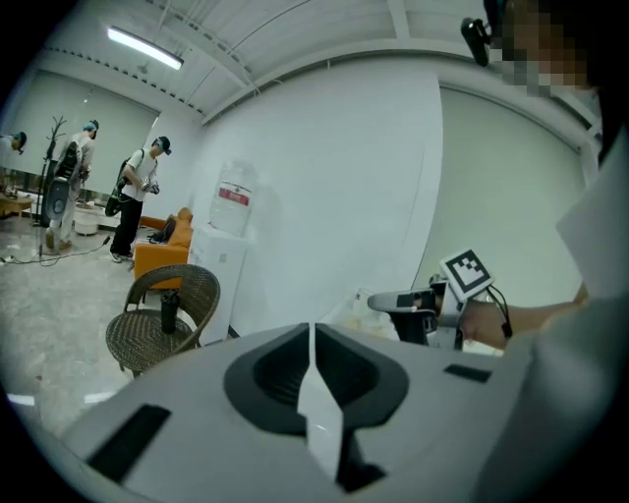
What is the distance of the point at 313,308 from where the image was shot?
0.749 m

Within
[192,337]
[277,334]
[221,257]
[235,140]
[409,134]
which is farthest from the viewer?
[235,140]

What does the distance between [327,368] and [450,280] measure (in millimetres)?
191

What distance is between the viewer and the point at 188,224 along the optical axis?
4.973ft

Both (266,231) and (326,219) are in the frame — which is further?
(266,231)

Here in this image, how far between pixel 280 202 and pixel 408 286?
0.856 meters

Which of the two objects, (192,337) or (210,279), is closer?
(192,337)

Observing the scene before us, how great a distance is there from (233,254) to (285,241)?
372 millimetres

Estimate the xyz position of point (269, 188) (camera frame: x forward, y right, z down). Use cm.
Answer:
(99.3, -31.6, -45.1)

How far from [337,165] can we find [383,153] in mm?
258

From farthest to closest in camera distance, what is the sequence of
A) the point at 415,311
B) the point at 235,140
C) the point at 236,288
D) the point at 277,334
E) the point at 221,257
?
the point at 235,140 → the point at 236,288 → the point at 221,257 → the point at 415,311 → the point at 277,334

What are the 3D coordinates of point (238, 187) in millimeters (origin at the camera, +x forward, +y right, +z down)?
(826, -471, -399)

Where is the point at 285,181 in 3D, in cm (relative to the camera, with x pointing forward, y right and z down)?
(93.2, -19.1, -46.8)

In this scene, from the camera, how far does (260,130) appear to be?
1186 mm

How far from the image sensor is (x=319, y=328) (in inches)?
3.82

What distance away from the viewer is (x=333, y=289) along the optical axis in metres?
0.709

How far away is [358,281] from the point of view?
660 mm

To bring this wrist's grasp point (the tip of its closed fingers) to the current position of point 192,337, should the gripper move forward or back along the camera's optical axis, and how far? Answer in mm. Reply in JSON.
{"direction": "forward", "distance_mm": 261}

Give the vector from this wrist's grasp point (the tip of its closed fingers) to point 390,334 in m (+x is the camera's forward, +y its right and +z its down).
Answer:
(0.345, 0.267, 0.247)

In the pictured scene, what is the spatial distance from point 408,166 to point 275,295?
3.320 feet

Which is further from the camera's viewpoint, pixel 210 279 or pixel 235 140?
pixel 235 140

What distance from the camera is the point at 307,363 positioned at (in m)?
0.097

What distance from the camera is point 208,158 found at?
69.06 inches

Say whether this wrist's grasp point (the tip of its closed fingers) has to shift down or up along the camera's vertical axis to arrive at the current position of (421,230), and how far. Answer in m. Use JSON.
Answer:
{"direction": "up", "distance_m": 0.141}

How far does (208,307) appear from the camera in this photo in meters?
0.556

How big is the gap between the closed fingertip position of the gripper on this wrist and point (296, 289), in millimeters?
724

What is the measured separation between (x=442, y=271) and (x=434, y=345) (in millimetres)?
106
